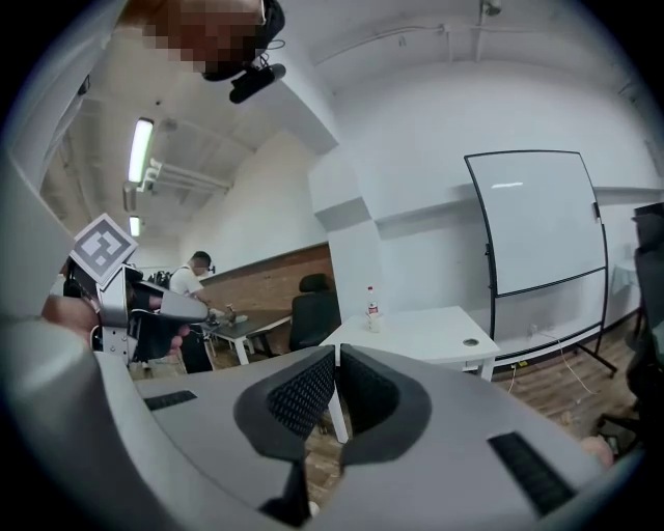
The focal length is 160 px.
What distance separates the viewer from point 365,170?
1.143m

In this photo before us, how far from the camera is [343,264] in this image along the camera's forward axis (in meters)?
1.226

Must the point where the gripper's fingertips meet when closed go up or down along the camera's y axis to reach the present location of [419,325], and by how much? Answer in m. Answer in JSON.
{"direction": "down", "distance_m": 0.276}

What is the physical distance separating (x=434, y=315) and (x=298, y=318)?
1.133 metres

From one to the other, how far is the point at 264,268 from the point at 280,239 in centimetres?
57.7

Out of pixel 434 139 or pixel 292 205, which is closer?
pixel 434 139

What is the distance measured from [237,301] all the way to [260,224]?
1423 millimetres

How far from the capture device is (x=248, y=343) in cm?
215.5

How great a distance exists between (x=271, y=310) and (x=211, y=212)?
2.344m

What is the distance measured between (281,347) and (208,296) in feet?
7.980

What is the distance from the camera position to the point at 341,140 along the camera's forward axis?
3.608ft

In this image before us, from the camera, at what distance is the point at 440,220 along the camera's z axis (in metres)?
1.031

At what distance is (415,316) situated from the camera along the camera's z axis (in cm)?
89.0

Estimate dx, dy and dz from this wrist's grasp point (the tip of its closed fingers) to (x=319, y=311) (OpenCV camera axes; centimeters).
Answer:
(-13.2, 36.2, 125.6)

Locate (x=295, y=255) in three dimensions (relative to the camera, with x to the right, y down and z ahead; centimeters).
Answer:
(-43.9, -10.7, 171.2)

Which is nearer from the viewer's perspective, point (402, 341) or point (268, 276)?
point (402, 341)

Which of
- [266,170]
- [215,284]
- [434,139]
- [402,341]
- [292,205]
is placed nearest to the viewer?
[402,341]

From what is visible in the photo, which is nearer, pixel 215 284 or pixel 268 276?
pixel 268 276

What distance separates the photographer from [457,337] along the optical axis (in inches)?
21.21

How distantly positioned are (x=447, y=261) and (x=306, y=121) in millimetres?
1419

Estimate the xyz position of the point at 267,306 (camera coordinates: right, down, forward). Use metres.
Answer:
(-0.905, 0.554, 1.971)

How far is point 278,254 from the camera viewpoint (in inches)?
65.00

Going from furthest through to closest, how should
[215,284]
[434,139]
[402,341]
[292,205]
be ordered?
[215,284]
[292,205]
[434,139]
[402,341]

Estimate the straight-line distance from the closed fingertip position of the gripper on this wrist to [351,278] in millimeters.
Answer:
1105

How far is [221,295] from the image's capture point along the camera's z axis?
258.6 centimetres

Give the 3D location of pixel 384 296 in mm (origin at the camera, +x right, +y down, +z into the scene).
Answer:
(359, 223, 1088)

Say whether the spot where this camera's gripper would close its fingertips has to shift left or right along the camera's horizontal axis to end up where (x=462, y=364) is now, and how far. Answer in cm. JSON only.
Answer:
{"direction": "right", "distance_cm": 47.8}
